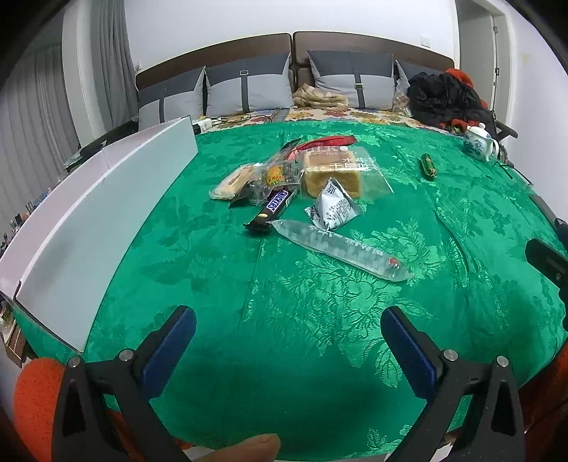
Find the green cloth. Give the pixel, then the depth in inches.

(284, 320), 7in

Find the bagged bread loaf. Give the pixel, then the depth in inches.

(334, 171), 10in

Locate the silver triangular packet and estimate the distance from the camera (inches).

(334, 210), 9in

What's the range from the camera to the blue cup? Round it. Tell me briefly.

I can't answer that: there isn't a blue cup in the photo.

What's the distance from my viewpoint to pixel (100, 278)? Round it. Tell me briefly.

7in, roughly.

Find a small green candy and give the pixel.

(429, 166)

